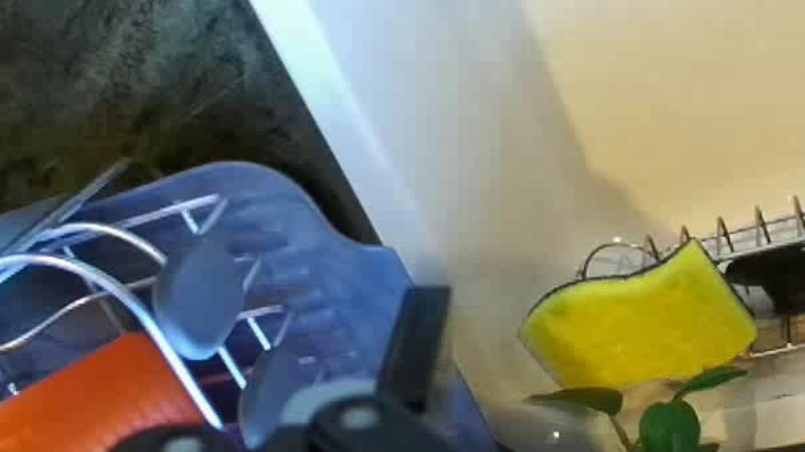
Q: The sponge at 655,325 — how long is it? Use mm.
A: about 108 mm
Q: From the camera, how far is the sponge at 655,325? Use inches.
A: about 20.3 in
